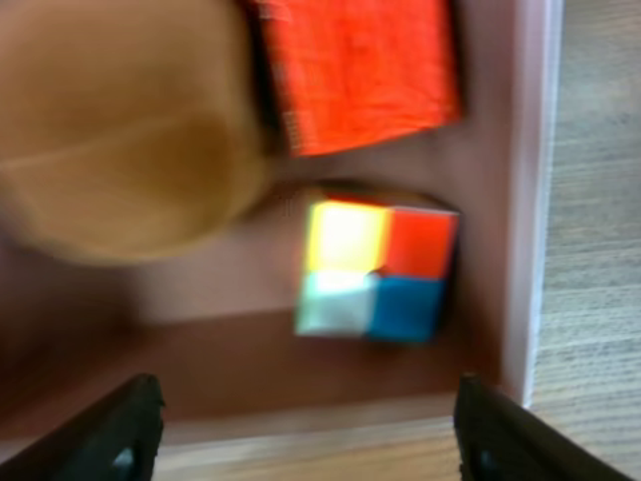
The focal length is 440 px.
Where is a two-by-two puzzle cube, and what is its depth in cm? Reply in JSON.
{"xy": [382, 234], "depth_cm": 15.5}
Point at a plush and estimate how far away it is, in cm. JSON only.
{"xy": [88, 92], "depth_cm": 10.2}
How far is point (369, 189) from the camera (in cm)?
19.9
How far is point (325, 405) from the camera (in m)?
0.14
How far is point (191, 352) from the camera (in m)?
0.18
